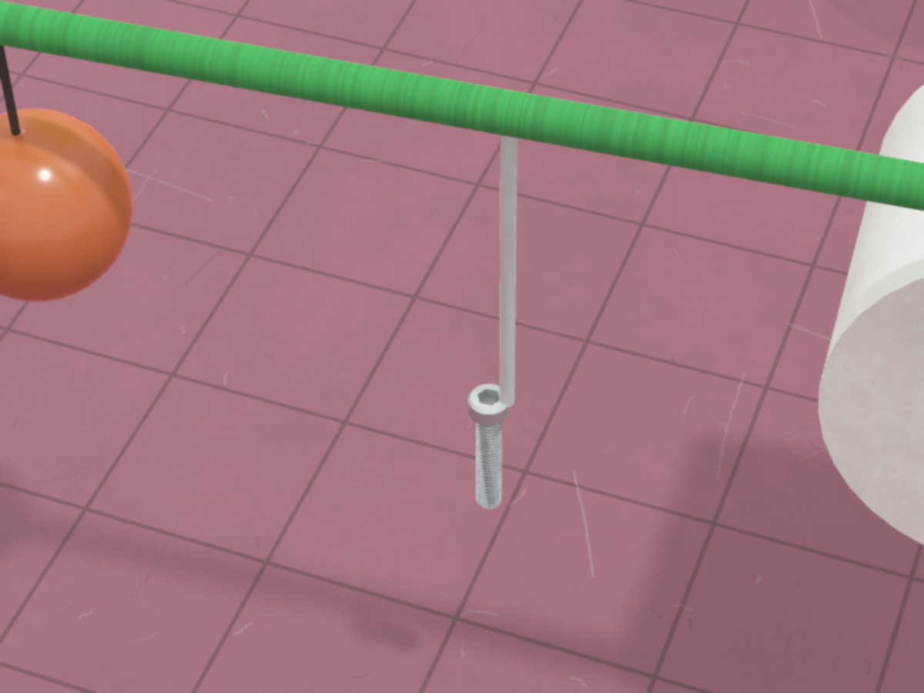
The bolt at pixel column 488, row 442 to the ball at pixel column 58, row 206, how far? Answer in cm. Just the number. 10.9
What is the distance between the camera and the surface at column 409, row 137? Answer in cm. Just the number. 71.6
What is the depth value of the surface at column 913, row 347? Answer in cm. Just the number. 44.3
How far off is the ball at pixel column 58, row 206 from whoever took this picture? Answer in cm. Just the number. 47.2
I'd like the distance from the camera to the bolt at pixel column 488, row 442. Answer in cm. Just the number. 49.8
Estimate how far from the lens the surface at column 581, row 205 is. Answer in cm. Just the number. 69.2
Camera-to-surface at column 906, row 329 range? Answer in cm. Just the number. 44.1
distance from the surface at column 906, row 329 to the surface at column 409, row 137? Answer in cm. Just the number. 30.2
